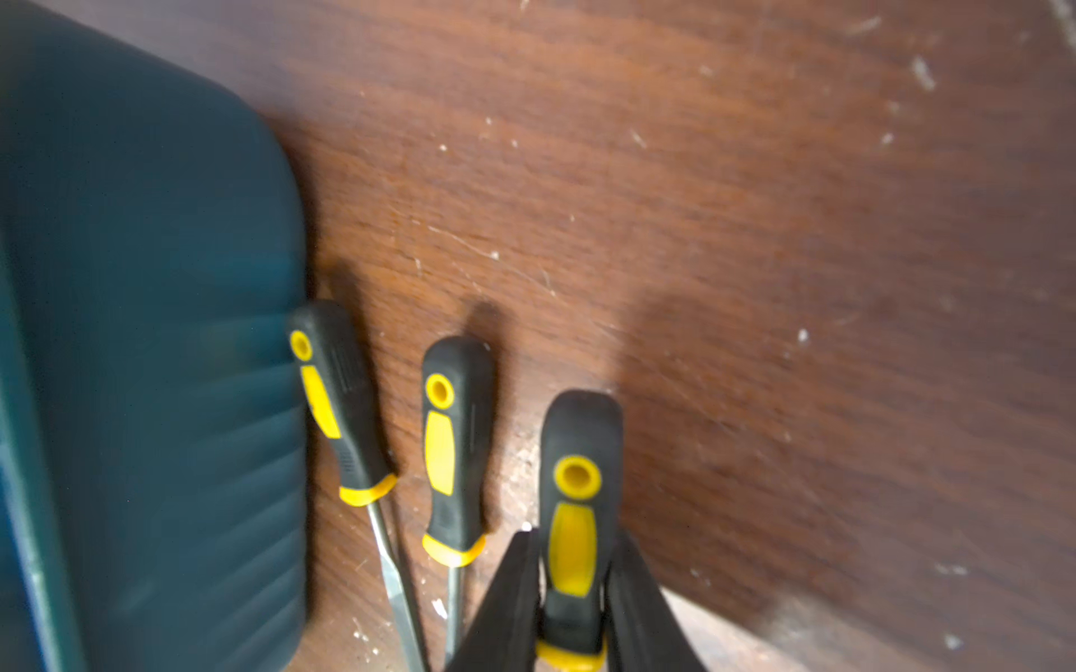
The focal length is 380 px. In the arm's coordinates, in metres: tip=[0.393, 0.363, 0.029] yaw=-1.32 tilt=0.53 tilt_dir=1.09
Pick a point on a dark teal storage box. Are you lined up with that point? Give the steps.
Dark teal storage box: pixel (154, 430)
Where the gripper would land: (571, 556)
Error right in the image ≈ -0.089 m
Error up in the image ≈ 0.031 m
Image right, in the arm's axes = (cos(yaw), sin(yaw)) = (cos(-1.32), sin(-1.32)) = (0.248, -0.969)
Image up, in the arm's axes = (-sin(yaw), cos(yaw)) = (0.969, 0.248)
Move = error right · image right + error up · image up = -0.089 · (0.248, -0.969) + 0.031 · (0.969, 0.248) = (0.008, 0.094) m
Target = tip + move = (0.393, 0.363) + (0.008, 0.094) = (0.401, 0.457) m
Distance to move = √(0.008² + 0.094²) = 0.094 m
Lined up (within 0.02 m)? 0.094 ≥ 0.02, so no
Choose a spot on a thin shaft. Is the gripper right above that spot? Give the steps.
Thin shaft: pixel (390, 570)
Where the gripper would land: (571, 556)
Error right in the image ≈ -0.069 m
Error up in the image ≈ -0.029 m
Image right, in the arm's axes = (cos(yaw), sin(yaw)) = (cos(-1.32), sin(-1.32)) = (0.248, -0.969)
Image up, in the arm's axes = (-sin(yaw), cos(yaw)) = (0.969, 0.248)
Move = error right · image right + error up · image up = -0.069 · (0.248, -0.969) + (-0.029) · (0.969, 0.248) = (-0.045, 0.060) m
Target = tip + move = (0.393, 0.363) + (-0.045, 0.060) = (0.348, 0.423) m
Distance to move = √((-0.045)² + 0.060²) = 0.075 m
Lined up (within 0.02 m)? 0.075 ≥ 0.02, so no
